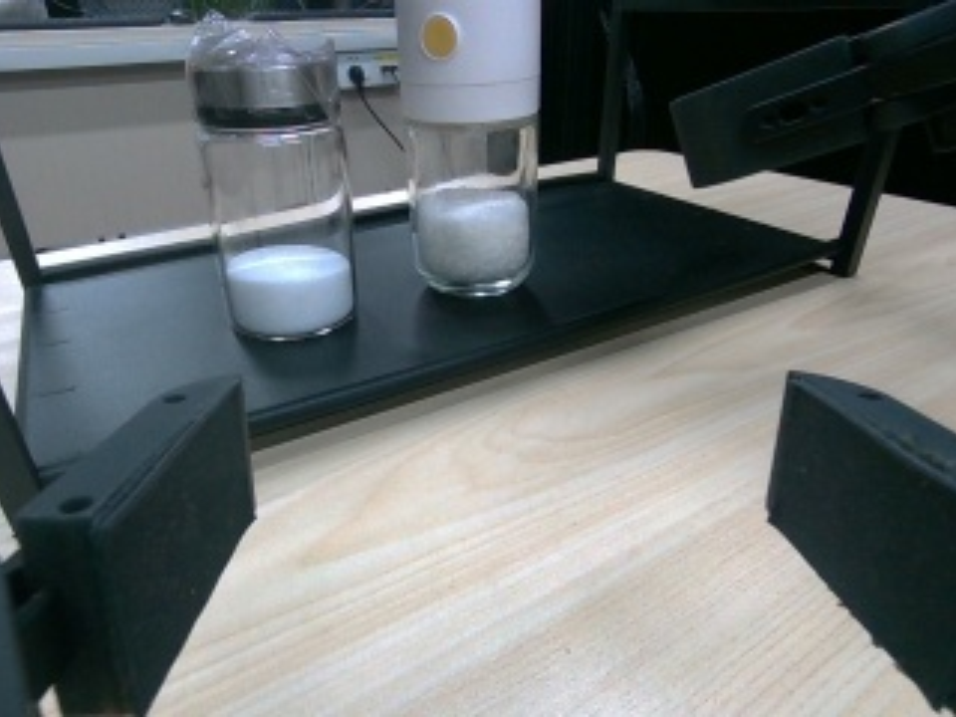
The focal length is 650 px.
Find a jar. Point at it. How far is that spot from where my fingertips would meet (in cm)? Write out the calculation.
Where the fingertips would meet: at (514, 401), depth ~ 11.4 cm
Jar: at (276, 192), depth ~ 24.3 cm
Forward = object depth - fingertip depth = 24.3 - 11.4 = 12.9 cm
Right of the fingertips ~ -7.8 cm
Down from the fingertips ~ -7.0 cm
Distance = sqrt(forward**2 + right**2 + down**2) = sqrt(12.9**2 + (-7.8)**2 + (-7.0)**2) = 16.6 cm
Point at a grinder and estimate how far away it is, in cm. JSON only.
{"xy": [470, 150], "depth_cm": 26.7}
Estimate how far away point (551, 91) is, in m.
1.458
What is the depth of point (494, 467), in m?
0.212
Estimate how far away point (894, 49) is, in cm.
13.7
